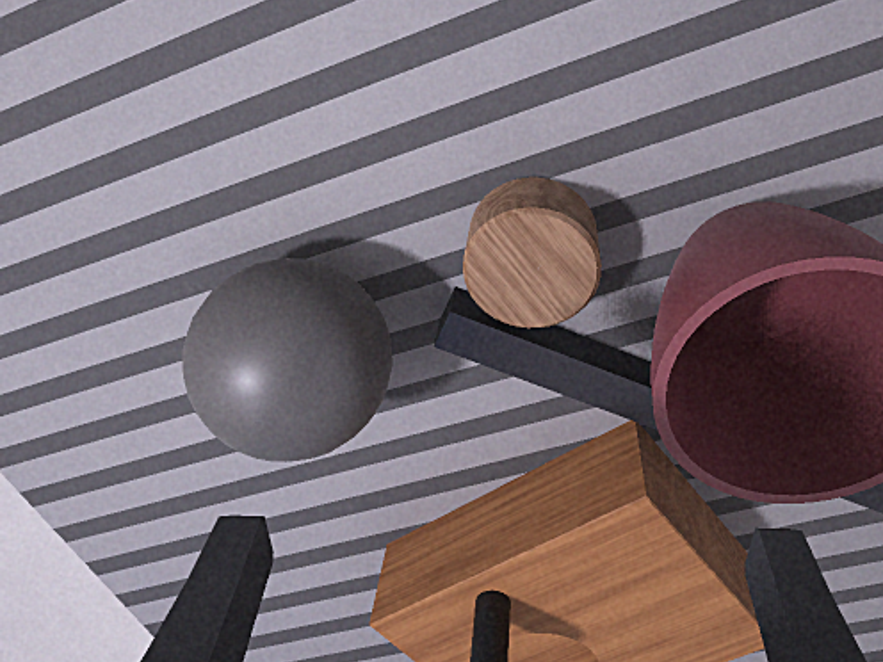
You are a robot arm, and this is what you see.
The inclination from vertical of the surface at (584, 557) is 90 deg.
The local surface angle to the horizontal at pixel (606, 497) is 90 deg.
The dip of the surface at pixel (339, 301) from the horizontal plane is 83 deg.
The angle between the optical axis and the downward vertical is 35 deg.
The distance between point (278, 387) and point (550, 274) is 7.5 cm.
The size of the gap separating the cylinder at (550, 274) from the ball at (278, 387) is 2.6 cm.
